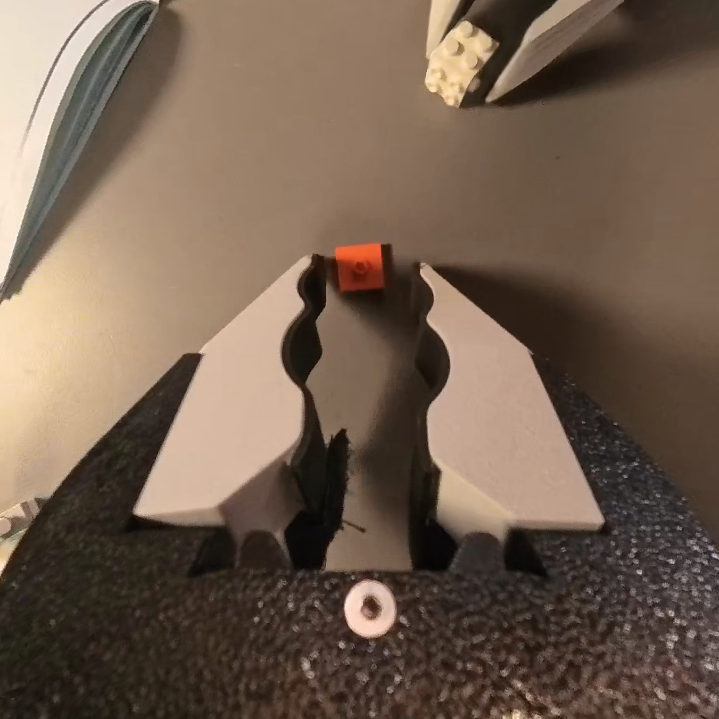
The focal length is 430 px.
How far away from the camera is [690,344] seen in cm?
15.3

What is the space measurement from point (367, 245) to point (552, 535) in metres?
0.11

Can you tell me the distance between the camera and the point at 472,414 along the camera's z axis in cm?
8.1

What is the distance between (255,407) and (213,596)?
3.4cm

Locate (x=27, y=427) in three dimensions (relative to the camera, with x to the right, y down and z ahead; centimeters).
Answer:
(-11.5, 2.2, 15.4)

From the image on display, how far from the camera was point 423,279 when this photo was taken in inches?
4.68

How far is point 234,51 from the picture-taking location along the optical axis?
0.486 ft

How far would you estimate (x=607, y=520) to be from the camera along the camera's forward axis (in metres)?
0.07

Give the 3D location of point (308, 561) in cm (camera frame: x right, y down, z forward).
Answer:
(-1.7, 6.7, 15.6)

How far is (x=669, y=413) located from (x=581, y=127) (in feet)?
0.36

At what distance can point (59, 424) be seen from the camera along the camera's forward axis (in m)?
0.15

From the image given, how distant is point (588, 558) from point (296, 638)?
0.04 meters

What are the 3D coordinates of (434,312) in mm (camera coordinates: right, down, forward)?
(19, -13, 107)

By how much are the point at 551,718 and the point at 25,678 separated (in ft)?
0.18

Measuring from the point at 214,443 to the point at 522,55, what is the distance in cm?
14.8

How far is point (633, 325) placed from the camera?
0.503ft

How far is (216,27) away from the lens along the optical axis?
0.15 m

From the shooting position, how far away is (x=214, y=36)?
0.485 ft
